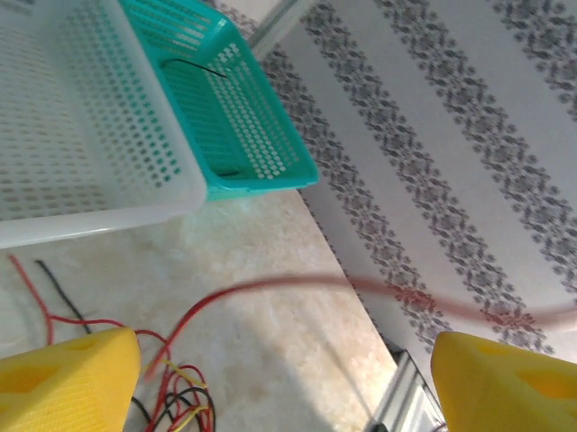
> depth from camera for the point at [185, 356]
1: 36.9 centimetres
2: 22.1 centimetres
1
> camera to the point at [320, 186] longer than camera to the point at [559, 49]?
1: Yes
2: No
1
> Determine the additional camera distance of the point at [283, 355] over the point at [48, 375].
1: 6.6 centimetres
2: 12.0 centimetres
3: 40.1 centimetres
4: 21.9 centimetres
3
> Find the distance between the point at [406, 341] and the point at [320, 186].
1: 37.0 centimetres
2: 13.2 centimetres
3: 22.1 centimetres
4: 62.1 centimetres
1
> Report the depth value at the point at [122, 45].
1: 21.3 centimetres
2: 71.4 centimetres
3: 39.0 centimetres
3
